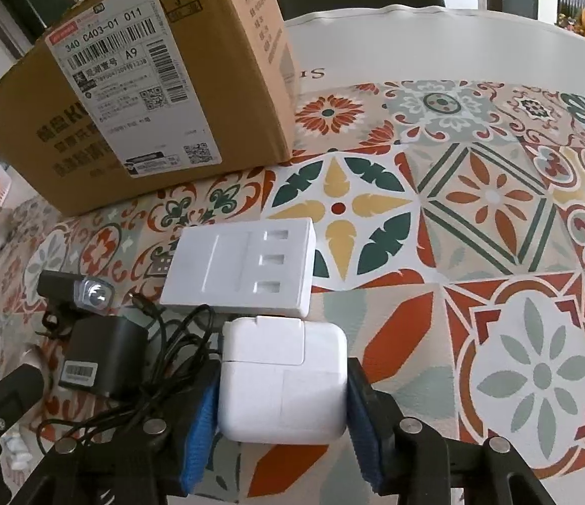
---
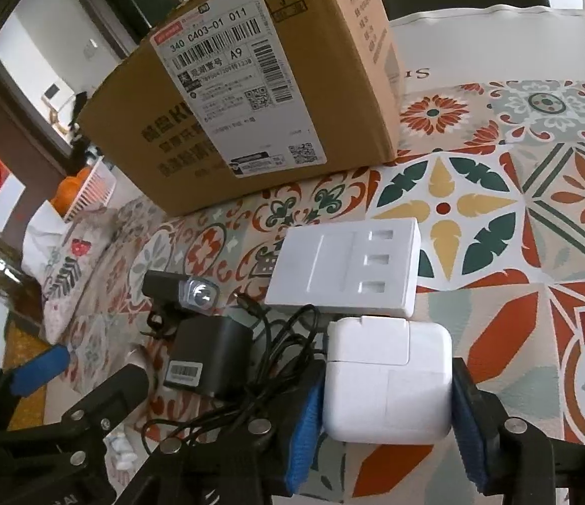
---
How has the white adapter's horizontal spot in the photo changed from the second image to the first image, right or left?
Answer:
Left.
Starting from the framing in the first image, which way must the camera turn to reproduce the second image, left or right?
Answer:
Left.
